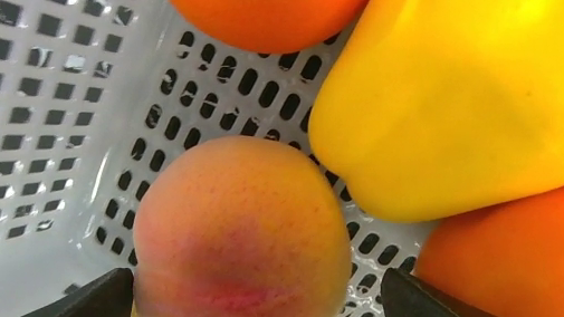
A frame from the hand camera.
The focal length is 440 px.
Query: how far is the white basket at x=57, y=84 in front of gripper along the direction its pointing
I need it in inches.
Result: 2
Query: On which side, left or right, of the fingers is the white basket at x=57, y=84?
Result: left
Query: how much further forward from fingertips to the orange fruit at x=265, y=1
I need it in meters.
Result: 0.04
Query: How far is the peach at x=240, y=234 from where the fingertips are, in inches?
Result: 1
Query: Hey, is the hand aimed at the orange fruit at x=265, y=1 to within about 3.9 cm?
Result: No
